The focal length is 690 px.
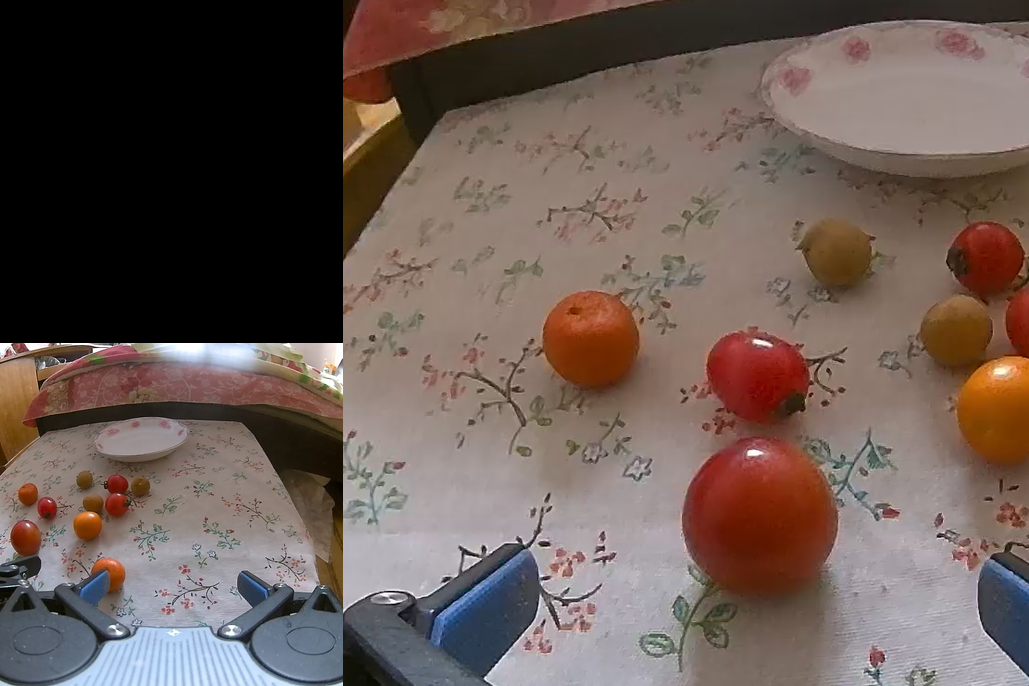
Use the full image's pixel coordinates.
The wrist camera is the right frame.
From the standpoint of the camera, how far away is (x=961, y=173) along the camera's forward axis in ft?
0.96

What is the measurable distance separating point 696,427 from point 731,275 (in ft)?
0.27

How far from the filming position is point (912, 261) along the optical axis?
281 millimetres

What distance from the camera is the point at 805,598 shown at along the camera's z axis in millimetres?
184

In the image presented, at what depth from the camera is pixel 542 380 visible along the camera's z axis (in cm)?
26.9

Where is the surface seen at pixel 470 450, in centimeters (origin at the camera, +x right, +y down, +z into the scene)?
(-8.1, 3.9, 24.9)

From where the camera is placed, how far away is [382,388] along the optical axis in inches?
11.20

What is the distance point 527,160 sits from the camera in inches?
16.41

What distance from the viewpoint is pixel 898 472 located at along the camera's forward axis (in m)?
0.21

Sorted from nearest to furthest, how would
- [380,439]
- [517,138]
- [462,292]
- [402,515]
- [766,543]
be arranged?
[766,543], [402,515], [380,439], [462,292], [517,138]

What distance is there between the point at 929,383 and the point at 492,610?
0.560 feet

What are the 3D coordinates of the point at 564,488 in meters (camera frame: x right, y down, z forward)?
(-0.042, 0.048, 0.229)

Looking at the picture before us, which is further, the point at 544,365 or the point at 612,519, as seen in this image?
the point at 544,365

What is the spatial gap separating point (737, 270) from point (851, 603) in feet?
0.52

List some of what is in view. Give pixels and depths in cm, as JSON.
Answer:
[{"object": "yellow-orange fruit", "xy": [1008, 409], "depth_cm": 18.9}, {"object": "white dish", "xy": [929, 94], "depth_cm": 37.3}, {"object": "large red tomato", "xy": [761, 517], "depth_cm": 16.8}]

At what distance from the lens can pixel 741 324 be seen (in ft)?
0.89

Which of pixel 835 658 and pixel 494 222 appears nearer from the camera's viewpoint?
pixel 835 658

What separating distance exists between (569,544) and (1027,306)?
0.571 feet
